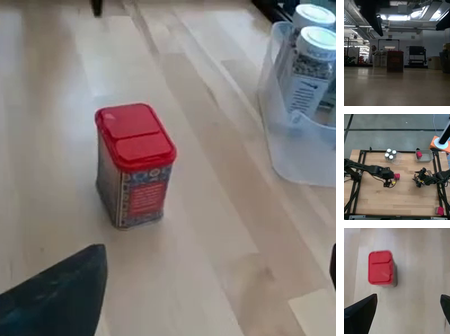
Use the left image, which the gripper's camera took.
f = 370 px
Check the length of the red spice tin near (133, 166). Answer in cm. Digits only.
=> 9.8
